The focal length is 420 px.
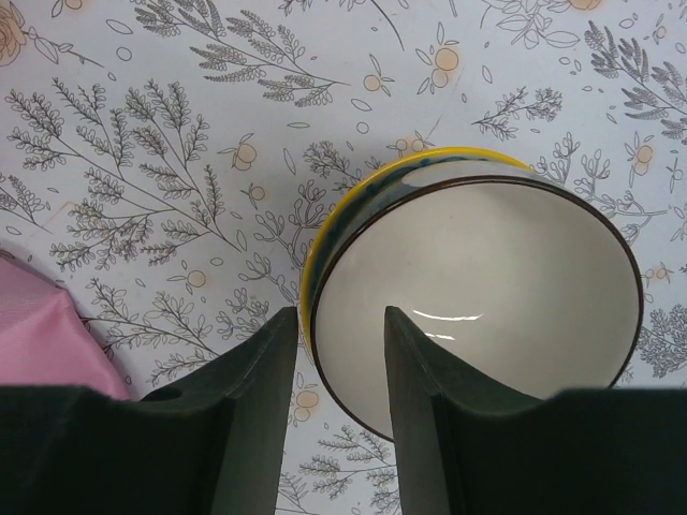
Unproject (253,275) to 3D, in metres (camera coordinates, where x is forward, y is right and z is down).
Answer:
(0.224, -0.048, 0.007)

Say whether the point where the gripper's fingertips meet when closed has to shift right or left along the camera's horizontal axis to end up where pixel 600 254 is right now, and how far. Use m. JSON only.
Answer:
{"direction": "right", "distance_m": 0.085}

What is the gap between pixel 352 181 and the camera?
0.224 m

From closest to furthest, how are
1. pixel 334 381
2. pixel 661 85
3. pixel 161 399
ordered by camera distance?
pixel 161 399 < pixel 334 381 < pixel 661 85

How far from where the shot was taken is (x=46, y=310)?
200 mm

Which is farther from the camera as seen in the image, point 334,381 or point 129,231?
point 129,231

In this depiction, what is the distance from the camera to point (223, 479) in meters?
0.061

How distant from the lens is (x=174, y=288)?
0.218 m

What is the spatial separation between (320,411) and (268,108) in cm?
17.0

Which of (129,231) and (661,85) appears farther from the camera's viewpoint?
(661,85)

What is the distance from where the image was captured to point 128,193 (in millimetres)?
204

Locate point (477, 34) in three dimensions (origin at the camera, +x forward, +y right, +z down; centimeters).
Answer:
(21.9, 7.0, -11.9)

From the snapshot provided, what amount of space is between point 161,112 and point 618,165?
258mm

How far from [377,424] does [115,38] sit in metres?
0.204

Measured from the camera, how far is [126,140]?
0.199 metres

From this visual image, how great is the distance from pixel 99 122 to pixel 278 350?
0.523ft

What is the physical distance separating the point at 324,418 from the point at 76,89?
0.699ft

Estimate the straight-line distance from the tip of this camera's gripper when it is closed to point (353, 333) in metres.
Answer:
0.017

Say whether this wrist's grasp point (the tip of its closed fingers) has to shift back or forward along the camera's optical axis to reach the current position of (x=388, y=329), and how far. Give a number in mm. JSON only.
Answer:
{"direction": "back", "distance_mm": 19}

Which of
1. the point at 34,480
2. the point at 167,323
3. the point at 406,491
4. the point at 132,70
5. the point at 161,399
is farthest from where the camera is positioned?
the point at 167,323

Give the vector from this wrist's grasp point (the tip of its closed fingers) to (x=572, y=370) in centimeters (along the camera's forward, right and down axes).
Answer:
(0.8, 8.7, 2.2)

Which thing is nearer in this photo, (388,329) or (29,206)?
(388,329)

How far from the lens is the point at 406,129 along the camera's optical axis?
0.223 meters

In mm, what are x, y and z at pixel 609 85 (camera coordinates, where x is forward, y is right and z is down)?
(239, 152, -101)

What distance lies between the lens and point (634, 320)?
0.450 feet

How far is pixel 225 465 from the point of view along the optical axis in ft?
0.199
